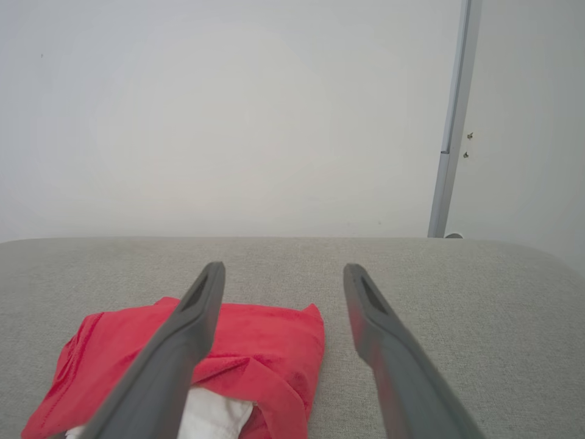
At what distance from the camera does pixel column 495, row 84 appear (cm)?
55.2 centimeters

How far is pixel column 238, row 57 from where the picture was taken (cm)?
54.4 centimeters

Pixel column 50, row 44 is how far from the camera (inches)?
21.4 inches

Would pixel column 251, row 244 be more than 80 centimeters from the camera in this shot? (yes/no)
No

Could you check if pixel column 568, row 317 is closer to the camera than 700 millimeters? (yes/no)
Yes

